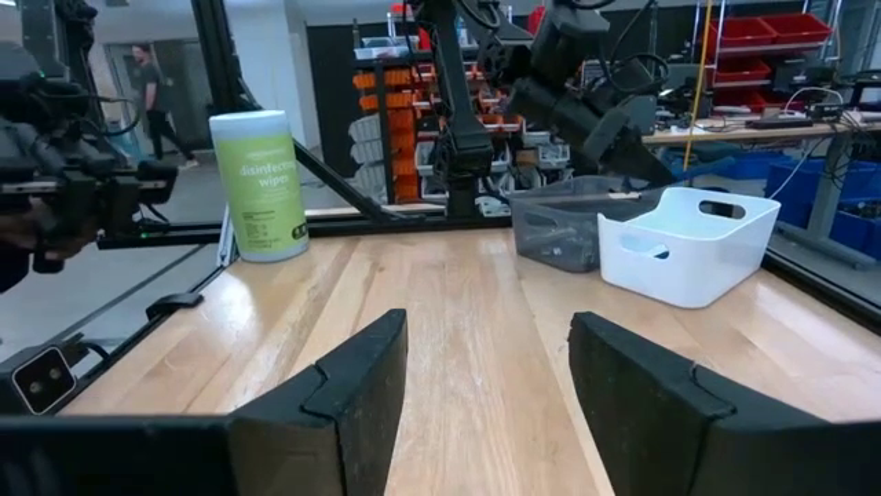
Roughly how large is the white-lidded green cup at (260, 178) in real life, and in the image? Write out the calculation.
Physical size ~ 21.0 cm
Edge pixels: (246, 112), (279, 260)
Size in the image = sqrt((279 - 246)**2 + (260 - 112)**2) = 152 px
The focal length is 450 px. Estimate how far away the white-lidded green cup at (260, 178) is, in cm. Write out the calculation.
Distance from the camera = focal length * physical size / size in the image = 450 * 21.0 / 152 = 62.2 cm
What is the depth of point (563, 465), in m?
0.29
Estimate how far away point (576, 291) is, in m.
0.52
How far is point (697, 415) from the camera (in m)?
0.06
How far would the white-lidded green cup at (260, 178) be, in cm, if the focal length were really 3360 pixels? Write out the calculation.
Distance from the camera = focal length * physical size / size in the image = 3360 * 21.0 / 152 = 464.2 cm
